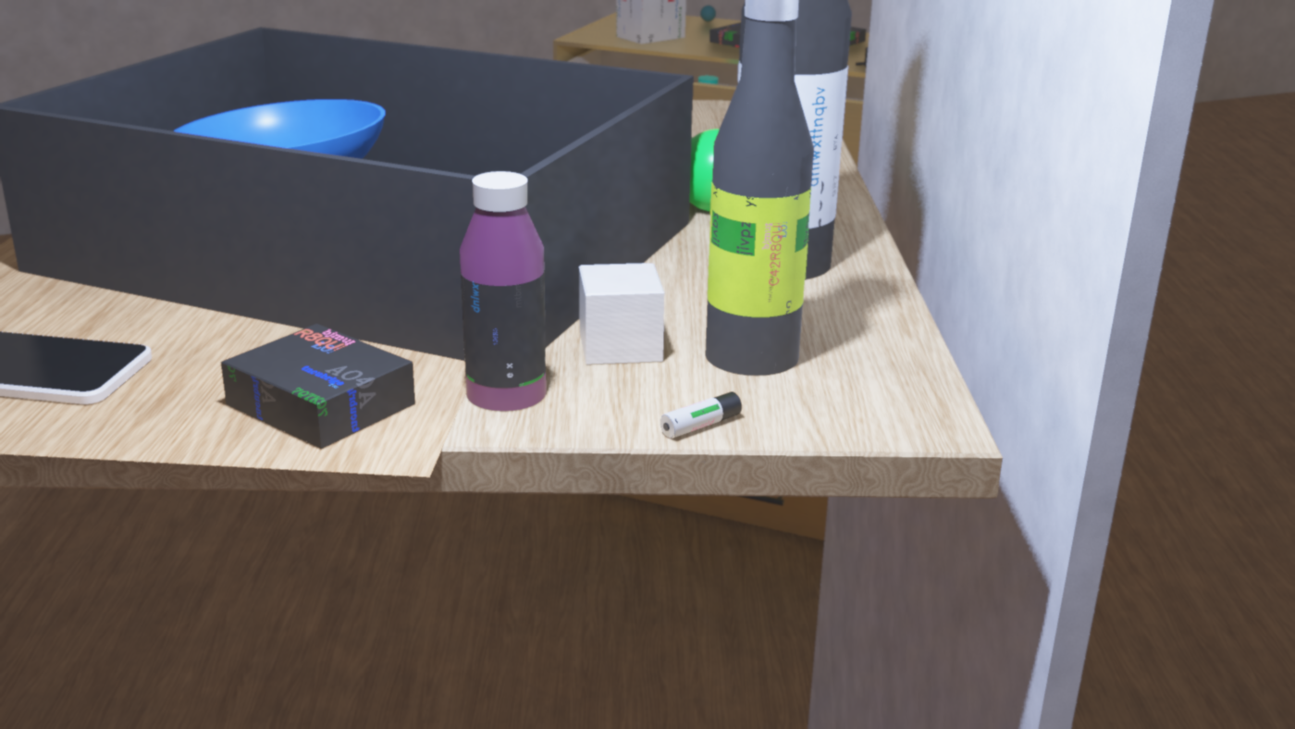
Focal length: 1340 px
what depth is the bottle located at [503, 298] at
(Unit: centimeters) A rough figure will do. Answer: 75 cm
between point [240, 119] and point [352, 19] which is further from camera Answer: point [352, 19]
Which one is closer to the lens, point [216, 24] or point [257, 253], in this image? Answer: point [257, 253]
What's farther from the viewpoint: the block located at [621, 314] or point [968, 109]? Answer: point [968, 109]
